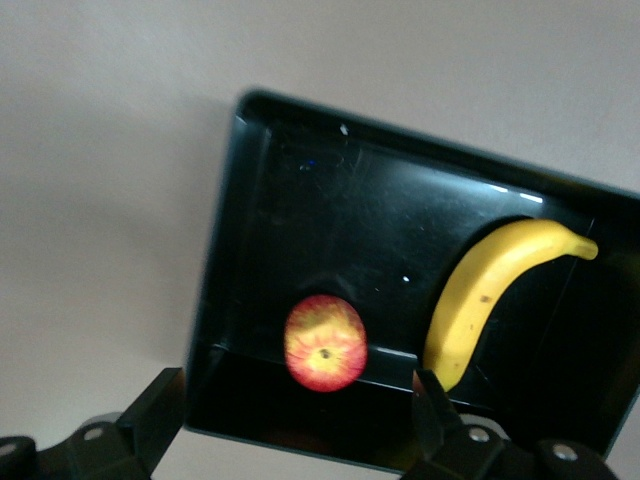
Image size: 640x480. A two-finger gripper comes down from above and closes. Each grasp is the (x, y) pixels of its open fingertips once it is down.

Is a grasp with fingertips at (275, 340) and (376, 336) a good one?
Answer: Yes

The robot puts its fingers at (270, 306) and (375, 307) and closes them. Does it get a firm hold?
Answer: No

